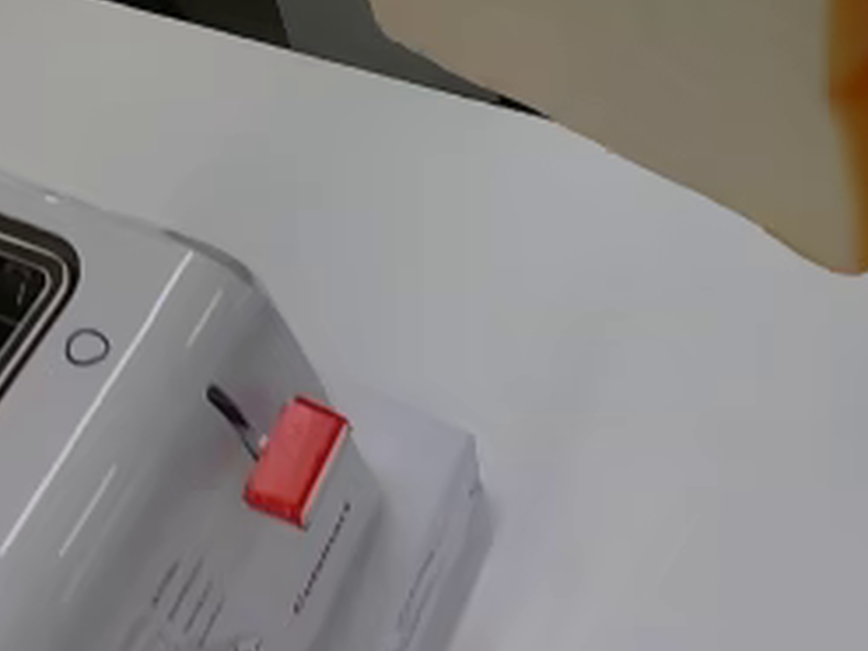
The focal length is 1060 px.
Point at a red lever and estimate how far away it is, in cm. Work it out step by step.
Position in the image: (292, 460)
Edge pixels: (269, 513), (321, 405)
Apparent size = sqrt((321 - 269)^2 + (513 - 405)^2) = 120 px
Physical size: about 3.6 cm
Depth = focal length * physical size / apparent size = 1060 * 3.6 / 120 = 31.8 cm
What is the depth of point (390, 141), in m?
0.631
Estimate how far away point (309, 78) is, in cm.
67.0
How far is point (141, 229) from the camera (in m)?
0.327
